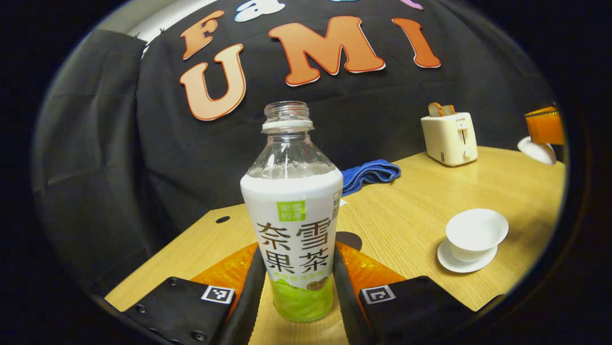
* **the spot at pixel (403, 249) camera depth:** 0.198 m
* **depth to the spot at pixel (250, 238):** 0.372 m
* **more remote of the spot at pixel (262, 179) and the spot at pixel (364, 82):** the spot at pixel (364, 82)
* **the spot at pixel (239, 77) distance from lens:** 0.519 m
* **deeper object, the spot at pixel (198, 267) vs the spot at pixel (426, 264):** the spot at pixel (198, 267)
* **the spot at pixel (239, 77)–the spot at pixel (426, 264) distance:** 0.731 m
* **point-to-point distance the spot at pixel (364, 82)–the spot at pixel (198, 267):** 0.735 m
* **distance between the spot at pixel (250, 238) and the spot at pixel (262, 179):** 0.349 m
